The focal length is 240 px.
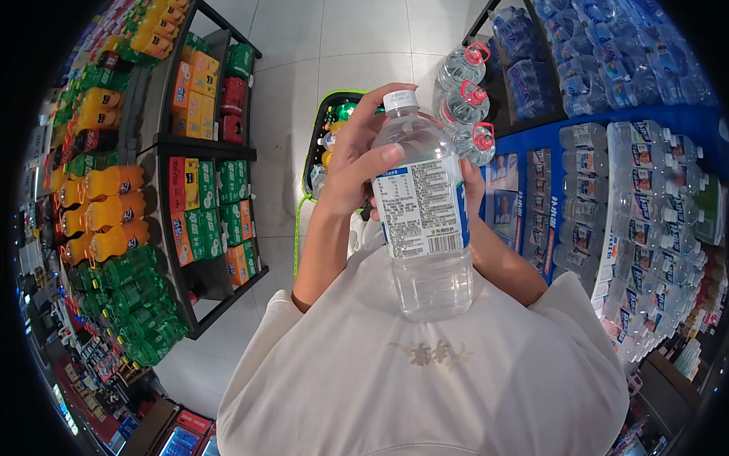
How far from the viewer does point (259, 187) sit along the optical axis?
147.6cm

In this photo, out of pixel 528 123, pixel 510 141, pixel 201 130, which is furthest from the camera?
pixel 510 141

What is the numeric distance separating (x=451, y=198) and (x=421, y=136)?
5.9cm

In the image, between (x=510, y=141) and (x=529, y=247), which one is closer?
(x=529, y=247)

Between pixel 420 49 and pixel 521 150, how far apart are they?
3.096 ft

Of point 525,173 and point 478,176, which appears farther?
point 525,173

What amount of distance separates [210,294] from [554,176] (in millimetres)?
1659

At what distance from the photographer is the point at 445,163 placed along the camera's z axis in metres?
0.172

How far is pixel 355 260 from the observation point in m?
0.354

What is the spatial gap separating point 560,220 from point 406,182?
74.8cm

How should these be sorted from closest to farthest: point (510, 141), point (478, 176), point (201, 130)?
point (478, 176)
point (201, 130)
point (510, 141)

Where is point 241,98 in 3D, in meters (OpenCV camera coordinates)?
(-0.760, -0.795, 1.160)

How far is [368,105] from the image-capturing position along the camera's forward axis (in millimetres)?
196

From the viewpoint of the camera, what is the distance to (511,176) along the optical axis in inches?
39.86

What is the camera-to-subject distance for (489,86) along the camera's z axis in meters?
1.092

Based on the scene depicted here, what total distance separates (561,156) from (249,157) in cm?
160.4

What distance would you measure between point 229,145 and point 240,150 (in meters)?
0.097

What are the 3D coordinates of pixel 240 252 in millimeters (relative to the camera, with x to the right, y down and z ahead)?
(-716, 128, 1243)

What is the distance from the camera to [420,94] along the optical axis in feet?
4.021

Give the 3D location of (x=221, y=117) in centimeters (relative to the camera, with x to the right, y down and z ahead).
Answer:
(-79.5, -61.9, 104.0)

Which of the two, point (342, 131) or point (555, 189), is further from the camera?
point (555, 189)

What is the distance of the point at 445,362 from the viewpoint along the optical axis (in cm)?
17.6

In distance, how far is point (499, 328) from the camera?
0.591ft
